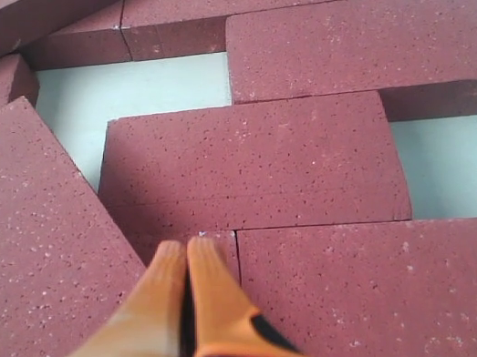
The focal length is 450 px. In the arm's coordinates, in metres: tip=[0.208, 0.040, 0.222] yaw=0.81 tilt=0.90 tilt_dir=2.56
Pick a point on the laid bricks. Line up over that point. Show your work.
Laid bricks: pixel (257, 168)
Where the gripper would land: (249, 354)
Gap right in the image ≈ 0.014 m
Gap up in the image ≈ 0.135 m
Image right, in the arm's axes = (cos(yaw), sin(yaw)) = (cos(0.81), sin(0.81)) = (0.689, 0.724)
Image up, in the arm's axes = (-sin(yaw), cos(yaw)) = (-0.724, 0.689)
Move = gap right × image right + gap up × image up = 0.014 × (0.689, 0.724) + 0.135 × (-0.724, 0.689) = (-0.088, 0.103) m
Goal = tip + move = (0.208, 0.040) + (-0.088, 0.103) = (0.120, 0.143) m
Length of the move = √((-0.088)² + 0.103²) = 0.135 m
Already lined up (within 0.02 m)? 0.135 ≥ 0.02, so no
